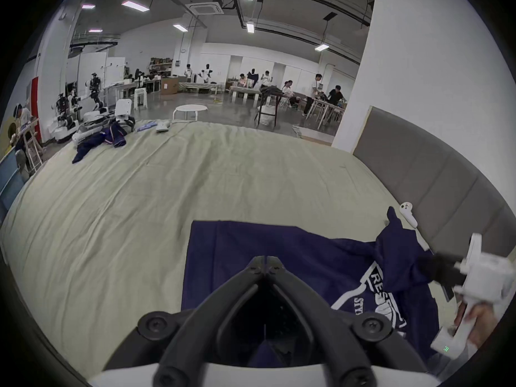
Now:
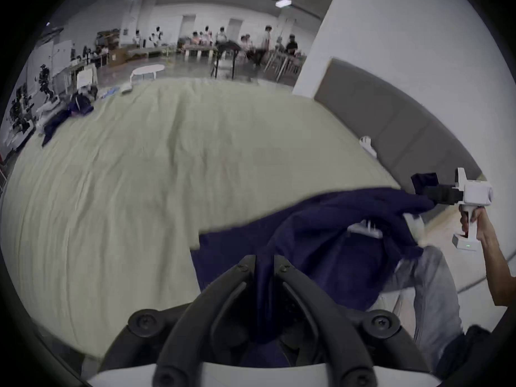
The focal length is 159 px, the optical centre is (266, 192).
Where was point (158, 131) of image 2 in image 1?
[175, 187]
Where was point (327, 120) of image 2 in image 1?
[366, 181]
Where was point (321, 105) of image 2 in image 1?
[360, 162]
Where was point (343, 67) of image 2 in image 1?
[384, 119]
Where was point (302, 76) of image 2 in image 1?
[342, 127]
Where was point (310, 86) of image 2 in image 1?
[349, 140]
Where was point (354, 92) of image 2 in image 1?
[396, 147]
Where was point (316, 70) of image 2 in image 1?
[356, 122]
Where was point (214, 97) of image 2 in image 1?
[246, 151]
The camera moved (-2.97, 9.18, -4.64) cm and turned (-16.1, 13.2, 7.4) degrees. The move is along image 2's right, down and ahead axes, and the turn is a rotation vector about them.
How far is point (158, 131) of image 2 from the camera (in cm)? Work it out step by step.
Same point in image 1: (175, 187)
Lens distortion: too large to triangulate
Depth ≈ 33.8 cm
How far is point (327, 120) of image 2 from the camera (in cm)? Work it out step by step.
Same point in image 1: (366, 181)
Lens distortion: too large to triangulate
Depth ≈ 78.8 cm
